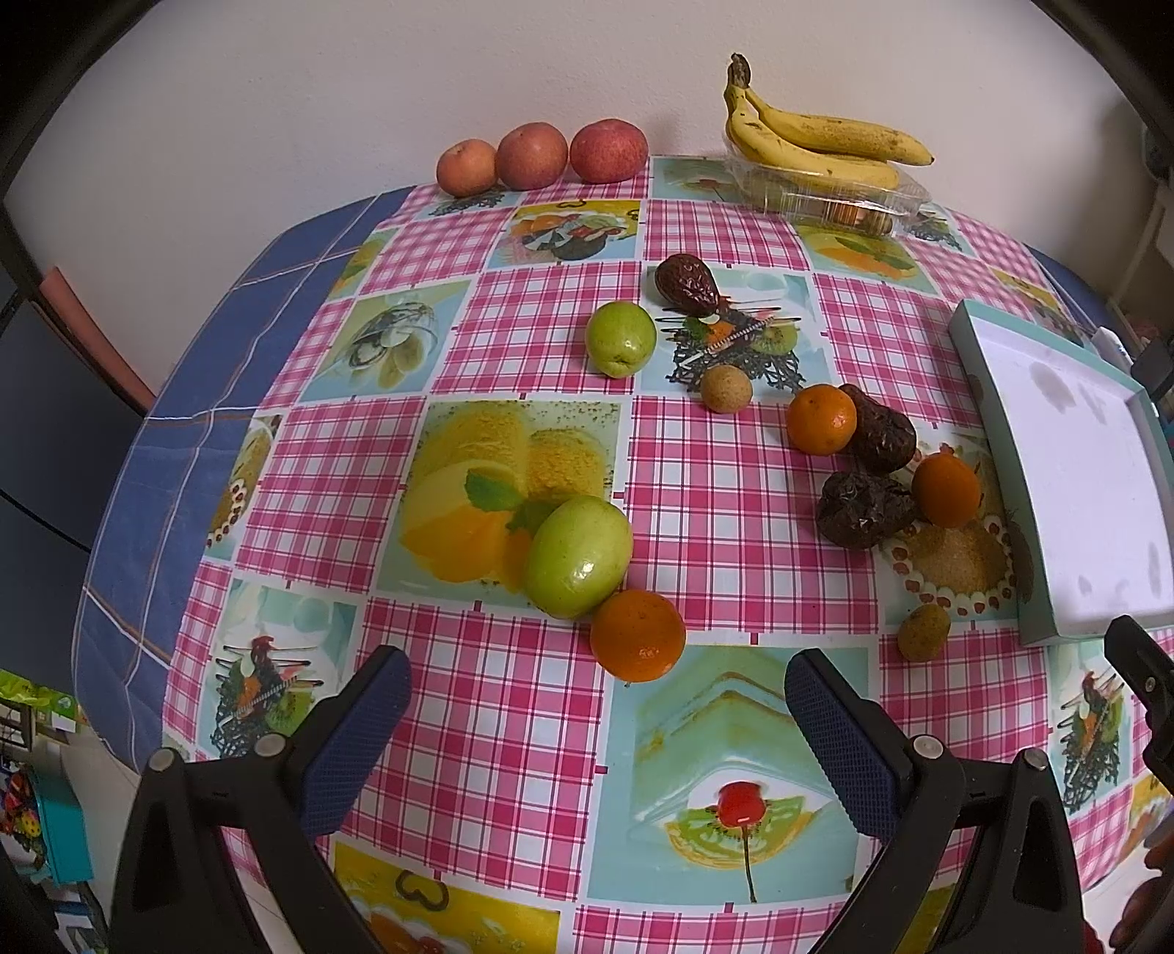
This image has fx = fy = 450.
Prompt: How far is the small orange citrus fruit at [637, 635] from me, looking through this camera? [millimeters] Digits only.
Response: 157

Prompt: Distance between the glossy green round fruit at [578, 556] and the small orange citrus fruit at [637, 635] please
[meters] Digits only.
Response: 0.036

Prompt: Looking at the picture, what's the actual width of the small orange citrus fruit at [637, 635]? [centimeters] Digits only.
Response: 3.5

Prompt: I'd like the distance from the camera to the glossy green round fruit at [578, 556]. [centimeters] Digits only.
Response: 16.7

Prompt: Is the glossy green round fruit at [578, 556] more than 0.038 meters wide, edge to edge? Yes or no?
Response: Yes.

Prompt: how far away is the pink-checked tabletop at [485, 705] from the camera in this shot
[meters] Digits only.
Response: 0.178

